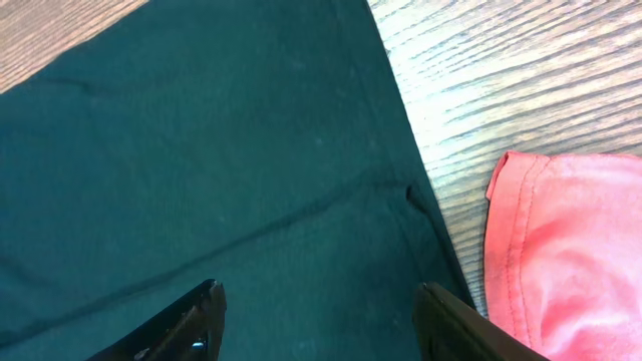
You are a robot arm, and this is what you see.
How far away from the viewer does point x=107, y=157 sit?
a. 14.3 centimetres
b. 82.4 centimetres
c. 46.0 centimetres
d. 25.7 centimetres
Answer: d
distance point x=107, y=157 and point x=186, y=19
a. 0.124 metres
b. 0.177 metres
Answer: a
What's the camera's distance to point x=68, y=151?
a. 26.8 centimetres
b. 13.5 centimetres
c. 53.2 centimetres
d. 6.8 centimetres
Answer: a
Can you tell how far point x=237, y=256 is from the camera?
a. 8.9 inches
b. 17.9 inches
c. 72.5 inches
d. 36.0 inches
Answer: a
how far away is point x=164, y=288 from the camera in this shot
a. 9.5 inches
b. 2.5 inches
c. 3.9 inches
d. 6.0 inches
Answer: a
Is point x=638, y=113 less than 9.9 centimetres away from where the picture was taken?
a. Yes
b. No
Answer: b
